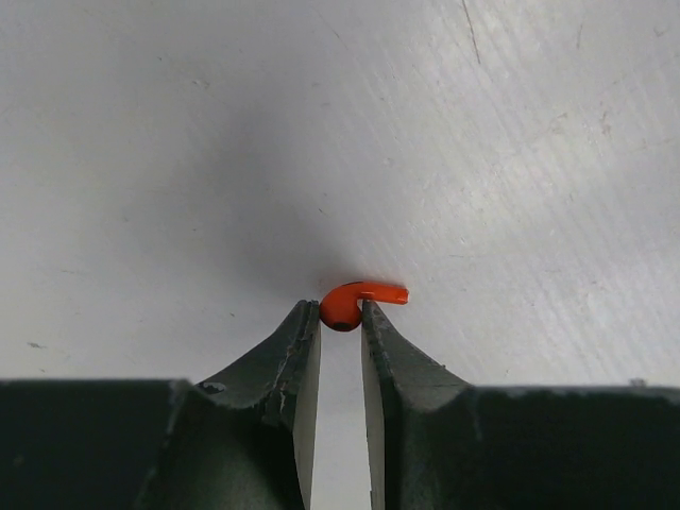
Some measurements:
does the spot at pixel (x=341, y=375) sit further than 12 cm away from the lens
yes
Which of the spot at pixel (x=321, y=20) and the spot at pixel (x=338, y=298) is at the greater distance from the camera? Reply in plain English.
Of the pair the spot at pixel (x=321, y=20) and the spot at pixel (x=338, y=298), the one farther out is the spot at pixel (x=338, y=298).
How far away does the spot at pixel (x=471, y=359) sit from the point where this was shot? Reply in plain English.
The scene depth at the spot at pixel (x=471, y=359) is 16.5 cm.
